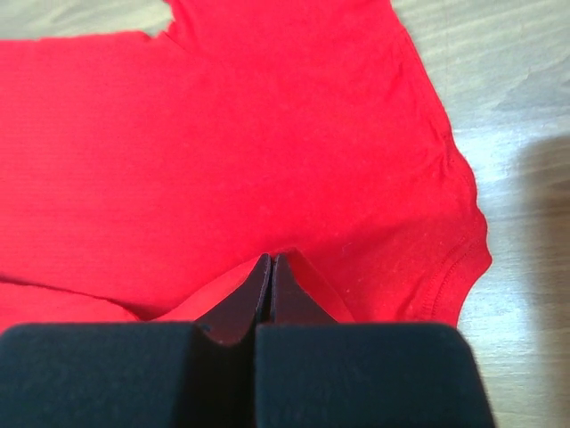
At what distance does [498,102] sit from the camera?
0.233 metres

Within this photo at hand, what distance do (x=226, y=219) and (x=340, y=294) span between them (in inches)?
4.50

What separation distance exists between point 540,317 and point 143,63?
14.80 inches

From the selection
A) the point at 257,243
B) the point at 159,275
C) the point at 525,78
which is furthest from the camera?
the point at 159,275

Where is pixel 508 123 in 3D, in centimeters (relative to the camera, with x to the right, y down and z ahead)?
(14.9, -6.2, 23.2)

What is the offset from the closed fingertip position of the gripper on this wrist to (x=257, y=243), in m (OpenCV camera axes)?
(-0.019, 0.004, 0.146)

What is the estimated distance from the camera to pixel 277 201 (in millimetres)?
287

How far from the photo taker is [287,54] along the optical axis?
27.5 cm

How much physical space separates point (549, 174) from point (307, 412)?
10.43 inches

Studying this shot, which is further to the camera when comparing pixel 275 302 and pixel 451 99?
pixel 451 99

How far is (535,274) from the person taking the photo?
0.768 ft

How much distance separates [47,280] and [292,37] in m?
0.352

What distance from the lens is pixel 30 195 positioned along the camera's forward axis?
0.373 metres

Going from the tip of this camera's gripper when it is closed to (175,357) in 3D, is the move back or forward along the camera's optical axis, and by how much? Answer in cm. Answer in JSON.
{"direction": "back", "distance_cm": 11.6}

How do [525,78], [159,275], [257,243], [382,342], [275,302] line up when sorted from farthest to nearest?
[159,275] > [257,243] > [525,78] > [275,302] > [382,342]

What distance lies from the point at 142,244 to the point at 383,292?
22.3cm

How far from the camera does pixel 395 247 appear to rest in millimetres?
259

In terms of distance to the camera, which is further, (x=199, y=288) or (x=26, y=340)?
(x=199, y=288)

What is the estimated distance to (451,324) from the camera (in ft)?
0.826

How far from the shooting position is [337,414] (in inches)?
1.15

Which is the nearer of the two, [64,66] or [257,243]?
[257,243]

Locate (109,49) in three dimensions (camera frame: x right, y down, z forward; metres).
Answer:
(-0.167, -0.157, 0.326)

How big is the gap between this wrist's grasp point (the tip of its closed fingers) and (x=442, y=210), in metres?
0.152

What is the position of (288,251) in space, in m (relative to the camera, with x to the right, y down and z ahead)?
(0.001, 0.029, 0.283)

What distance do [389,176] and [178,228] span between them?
18.9 centimetres

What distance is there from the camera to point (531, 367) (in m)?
0.239

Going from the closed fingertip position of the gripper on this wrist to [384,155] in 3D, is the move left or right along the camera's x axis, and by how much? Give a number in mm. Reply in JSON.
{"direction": "right", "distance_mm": 77}
